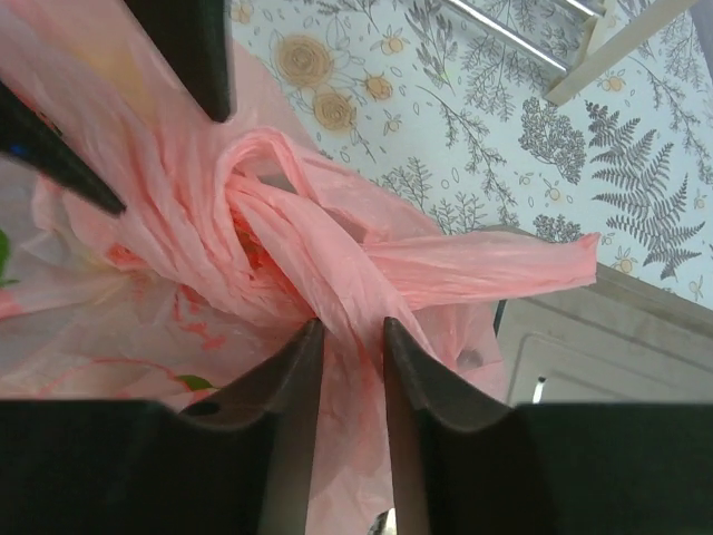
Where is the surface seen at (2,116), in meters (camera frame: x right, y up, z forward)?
(-0.068, 0.030, 0.083)

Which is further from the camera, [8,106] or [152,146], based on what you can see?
[152,146]

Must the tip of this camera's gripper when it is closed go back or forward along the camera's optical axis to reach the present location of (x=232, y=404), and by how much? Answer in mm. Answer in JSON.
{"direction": "back", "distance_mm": 72}

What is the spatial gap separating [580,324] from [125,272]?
0.987 feet

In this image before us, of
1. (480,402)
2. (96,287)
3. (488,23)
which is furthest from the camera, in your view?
(488,23)

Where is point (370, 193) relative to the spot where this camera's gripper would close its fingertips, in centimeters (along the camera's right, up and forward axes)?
(0.7, 5.2, 3.3)

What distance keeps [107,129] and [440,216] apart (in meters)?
0.217

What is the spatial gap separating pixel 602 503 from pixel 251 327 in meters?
0.151

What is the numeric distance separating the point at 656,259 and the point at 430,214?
196mm

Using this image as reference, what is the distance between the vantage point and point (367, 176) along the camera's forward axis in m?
0.301

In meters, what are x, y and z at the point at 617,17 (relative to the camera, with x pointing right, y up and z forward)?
(0.226, 0.221, 0.375)

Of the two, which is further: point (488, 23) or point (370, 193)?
point (488, 23)

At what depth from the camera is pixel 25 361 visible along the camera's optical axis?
0.528 ft

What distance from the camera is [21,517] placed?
29 mm

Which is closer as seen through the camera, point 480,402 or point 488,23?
point 480,402

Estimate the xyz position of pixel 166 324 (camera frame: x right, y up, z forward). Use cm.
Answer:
(-7.4, -2.0, 17.0)

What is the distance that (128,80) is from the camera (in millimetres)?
150

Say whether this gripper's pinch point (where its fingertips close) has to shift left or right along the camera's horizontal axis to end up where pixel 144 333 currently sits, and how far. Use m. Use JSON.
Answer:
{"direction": "left", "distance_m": 0.081}

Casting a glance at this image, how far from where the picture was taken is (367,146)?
30.3cm

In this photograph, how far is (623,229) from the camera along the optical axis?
0.345 meters

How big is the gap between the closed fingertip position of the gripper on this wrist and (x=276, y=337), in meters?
0.035

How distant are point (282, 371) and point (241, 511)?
39 millimetres

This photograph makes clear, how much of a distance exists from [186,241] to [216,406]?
8.6cm

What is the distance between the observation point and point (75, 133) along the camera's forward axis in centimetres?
14.5

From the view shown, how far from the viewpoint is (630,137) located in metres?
0.360

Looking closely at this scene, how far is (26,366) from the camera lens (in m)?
0.161

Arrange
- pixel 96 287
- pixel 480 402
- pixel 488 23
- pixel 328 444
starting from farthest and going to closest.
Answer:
pixel 488 23 > pixel 96 287 > pixel 328 444 > pixel 480 402
